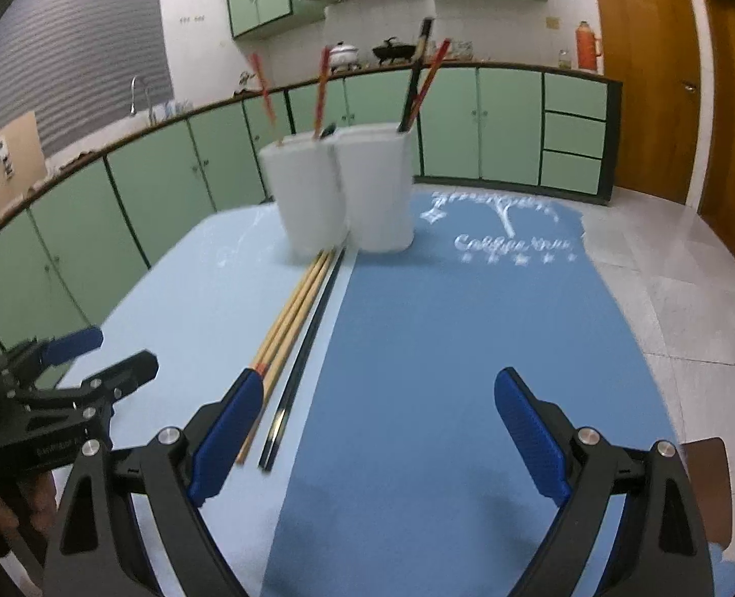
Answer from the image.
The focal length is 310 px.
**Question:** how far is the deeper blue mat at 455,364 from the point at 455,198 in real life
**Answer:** Approximately 28 centimeters

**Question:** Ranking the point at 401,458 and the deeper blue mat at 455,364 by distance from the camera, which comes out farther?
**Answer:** The deeper blue mat at 455,364

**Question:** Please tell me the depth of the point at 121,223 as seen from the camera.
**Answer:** Approximately 109 centimeters

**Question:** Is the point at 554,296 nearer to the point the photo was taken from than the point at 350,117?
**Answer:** Yes

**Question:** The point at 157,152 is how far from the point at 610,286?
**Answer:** Approximately 207 centimeters

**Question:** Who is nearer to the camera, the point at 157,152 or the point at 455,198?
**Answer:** The point at 455,198

